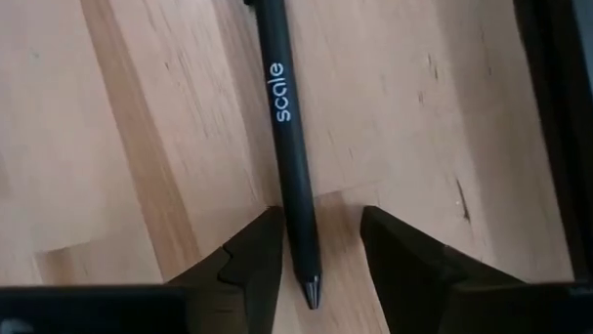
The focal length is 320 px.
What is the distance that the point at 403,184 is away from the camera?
0.090 m

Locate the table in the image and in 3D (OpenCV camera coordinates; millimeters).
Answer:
(127,104), at (-48, -18, 90)

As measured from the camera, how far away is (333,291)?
0.096 meters

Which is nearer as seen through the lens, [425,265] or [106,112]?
[425,265]

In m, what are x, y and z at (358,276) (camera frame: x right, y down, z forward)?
(0.019, 0.033, 0.095)

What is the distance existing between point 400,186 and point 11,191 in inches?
4.55

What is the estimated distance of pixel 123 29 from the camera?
8.7cm

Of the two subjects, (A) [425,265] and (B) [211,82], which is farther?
(B) [211,82]

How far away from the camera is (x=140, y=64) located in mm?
88

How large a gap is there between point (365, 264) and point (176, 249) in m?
0.057

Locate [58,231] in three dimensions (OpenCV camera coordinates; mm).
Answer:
(-72, 20, 96)

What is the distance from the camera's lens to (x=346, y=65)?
8.7 centimetres

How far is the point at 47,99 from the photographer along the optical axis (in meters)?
0.091

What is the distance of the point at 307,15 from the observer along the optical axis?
0.085 metres

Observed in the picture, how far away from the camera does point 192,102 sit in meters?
0.089

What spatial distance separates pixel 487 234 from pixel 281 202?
0.200 ft

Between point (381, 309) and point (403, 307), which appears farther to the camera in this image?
point (381, 309)

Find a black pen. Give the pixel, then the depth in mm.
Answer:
(288, 148), 87 mm
